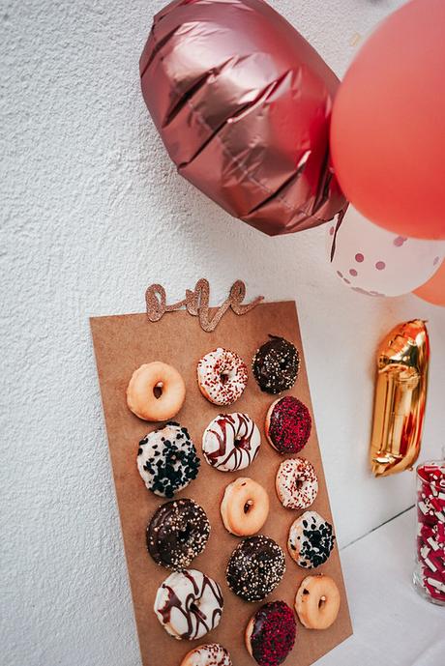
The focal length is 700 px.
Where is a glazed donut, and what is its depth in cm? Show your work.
Position in the image: (189, 604)
Opposite edges: (183, 638), (194, 569)
Size in the image = √((194 − 183)² + (638 − 569)²) = 70 px
Actual size ≈ 8.6 cm
Depth = focal length × actual size ÷ size in the image = 700 × 8.6 ÷ 70 = 86.0 cm
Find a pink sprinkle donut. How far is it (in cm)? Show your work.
Position in the image: (222, 376)
Opposite edges: (219, 347), (224, 404)
Size in the image = √((224 − 219)² + (404 − 347)²) = 57 px
Actual size ≈ 7.6 cm
Depth = focal length × actual size ÷ size in the image = 700 × 7.6 ÷ 57 = 93.3 cm
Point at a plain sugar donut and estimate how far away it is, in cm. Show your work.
Position in the image: (148, 396)
Opposite edges: (139, 418), (172, 367)
Size in the image = √((172 − 139)² + (418 − 367)²) = 61 px
Actual size ≈ 7.4 cm
Depth = focal length × actual size ÷ size in the image = 700 × 7.4 ÷ 61 = 84.9 cm
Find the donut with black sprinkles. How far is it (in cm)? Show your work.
Position in the image: (177, 534)
Opposite edges: (163, 565), (192, 500)
Size in the image = √((192 − 163)² + (565 − 500)²) = 71 px
Actual size ≈ 8.9 cm
Depth = focal length × actual size ÷ size in the image = 700 × 8.9 ÷ 71 = 87.7 cm
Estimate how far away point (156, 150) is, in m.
0.889
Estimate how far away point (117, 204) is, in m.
0.866
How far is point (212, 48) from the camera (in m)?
0.740
